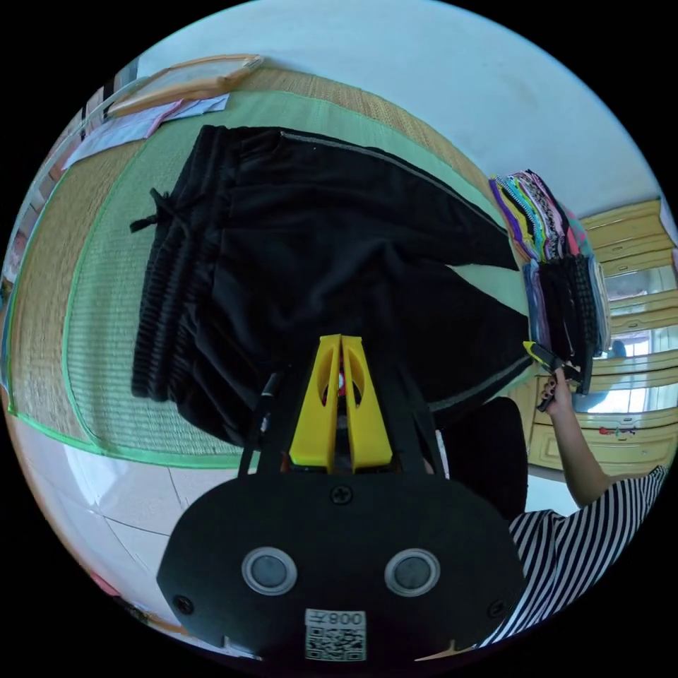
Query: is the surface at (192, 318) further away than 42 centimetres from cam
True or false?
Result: false
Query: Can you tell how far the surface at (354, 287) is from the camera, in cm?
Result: 25.8
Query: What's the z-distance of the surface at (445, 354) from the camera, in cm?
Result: 32.2
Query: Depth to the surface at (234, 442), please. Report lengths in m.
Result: 0.197
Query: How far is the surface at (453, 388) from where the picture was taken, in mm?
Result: 324
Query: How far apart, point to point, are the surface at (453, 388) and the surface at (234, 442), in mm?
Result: 354
